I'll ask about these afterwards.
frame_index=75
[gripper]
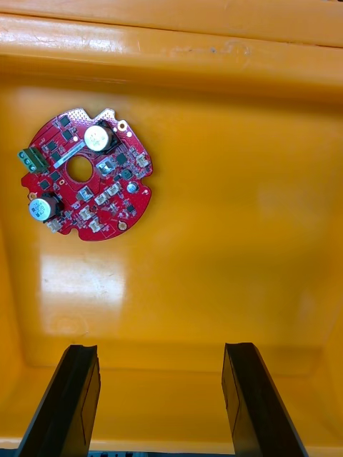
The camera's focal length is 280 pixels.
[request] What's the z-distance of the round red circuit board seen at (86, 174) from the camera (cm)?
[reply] 20.0 cm
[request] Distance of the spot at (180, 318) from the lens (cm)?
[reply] 26.1 cm
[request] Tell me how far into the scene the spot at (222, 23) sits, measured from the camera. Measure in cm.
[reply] 11.5 cm
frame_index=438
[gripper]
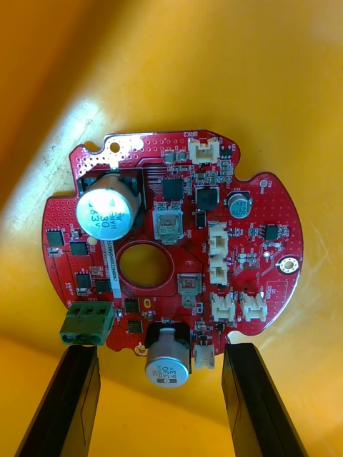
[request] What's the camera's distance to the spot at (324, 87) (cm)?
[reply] 8.9 cm
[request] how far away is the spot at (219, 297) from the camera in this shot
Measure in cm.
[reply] 10.2 cm
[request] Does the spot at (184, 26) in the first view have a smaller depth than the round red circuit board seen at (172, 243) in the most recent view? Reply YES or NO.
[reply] NO
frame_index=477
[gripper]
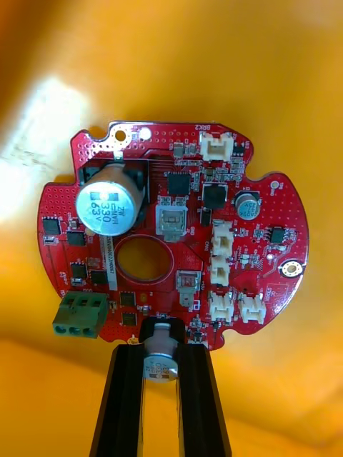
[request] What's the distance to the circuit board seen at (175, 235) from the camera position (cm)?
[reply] 9.9 cm
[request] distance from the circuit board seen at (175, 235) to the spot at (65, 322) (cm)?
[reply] 4.8 cm
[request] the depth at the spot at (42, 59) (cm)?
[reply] 8.0 cm
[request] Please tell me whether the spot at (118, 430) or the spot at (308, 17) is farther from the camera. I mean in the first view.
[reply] the spot at (118, 430)
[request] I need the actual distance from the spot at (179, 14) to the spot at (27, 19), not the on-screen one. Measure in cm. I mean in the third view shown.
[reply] 4.2 cm
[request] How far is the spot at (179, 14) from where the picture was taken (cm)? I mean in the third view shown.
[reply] 7.8 cm
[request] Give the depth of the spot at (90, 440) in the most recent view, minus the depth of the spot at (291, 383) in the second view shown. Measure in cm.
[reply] -3.5 cm
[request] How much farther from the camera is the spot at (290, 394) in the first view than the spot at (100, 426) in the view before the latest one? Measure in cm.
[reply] 16.2 cm
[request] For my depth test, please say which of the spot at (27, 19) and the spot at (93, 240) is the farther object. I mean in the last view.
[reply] the spot at (93, 240)
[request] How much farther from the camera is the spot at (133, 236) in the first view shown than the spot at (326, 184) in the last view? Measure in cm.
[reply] 12.1 cm
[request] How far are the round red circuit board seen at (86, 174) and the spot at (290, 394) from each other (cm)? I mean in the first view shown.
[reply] 28.9 cm
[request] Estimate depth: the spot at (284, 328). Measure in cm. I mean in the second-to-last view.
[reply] 13.1 cm
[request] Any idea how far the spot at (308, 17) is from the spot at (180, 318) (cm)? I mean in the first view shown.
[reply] 23.2 cm
